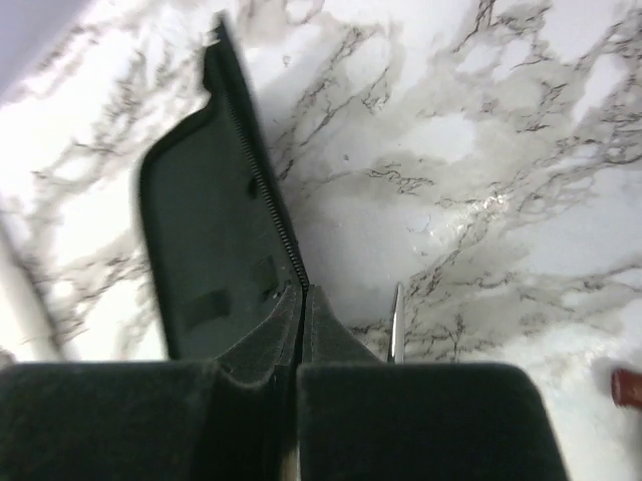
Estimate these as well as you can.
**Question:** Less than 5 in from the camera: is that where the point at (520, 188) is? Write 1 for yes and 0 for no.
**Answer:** 0

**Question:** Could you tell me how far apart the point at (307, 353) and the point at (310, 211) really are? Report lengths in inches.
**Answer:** 7.4 in.

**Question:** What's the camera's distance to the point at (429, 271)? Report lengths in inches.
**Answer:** 9.5 in.

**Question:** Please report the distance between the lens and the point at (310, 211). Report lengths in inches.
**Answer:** 10.5 in.

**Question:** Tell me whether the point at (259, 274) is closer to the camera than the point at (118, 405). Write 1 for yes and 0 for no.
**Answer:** 0

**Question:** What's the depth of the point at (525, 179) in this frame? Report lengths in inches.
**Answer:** 8.9 in.

